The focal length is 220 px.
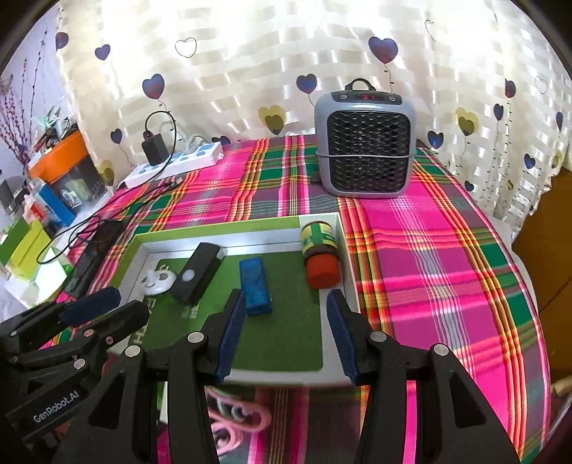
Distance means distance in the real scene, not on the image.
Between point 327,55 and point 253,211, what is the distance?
0.35 metres

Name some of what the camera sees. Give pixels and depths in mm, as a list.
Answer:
- red cap (323,272): 168 mm
- blue USB stick (255,282): 181 mm
- white panda-face disc (157,280): 189 mm
- grey fan heater (365,143): 209 mm
- shallow green-rimmed box tray (229,225): 214 mm
- charger (155,150): 396 mm

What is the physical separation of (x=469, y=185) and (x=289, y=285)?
24.85 inches

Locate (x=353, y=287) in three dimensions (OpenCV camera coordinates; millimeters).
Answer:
(49, 34, 147)

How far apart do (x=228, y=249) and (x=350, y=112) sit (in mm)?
193

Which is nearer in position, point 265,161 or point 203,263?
point 203,263

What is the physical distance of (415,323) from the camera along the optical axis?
0.482ft

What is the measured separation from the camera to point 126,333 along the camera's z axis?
3.84 inches

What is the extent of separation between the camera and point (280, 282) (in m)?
0.20

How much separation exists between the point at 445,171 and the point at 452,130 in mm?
225

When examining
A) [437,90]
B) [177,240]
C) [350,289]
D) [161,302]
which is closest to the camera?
[350,289]

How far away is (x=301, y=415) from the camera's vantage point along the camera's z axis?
0.378ft

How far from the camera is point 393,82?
0.34 m

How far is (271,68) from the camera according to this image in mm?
344

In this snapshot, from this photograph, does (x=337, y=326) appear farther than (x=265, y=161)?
No

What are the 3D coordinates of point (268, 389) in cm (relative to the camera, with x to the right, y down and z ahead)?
(-1.2, 10.8, 13.2)

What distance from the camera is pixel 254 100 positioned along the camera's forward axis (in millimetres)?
401

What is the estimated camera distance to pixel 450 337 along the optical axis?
0.13m
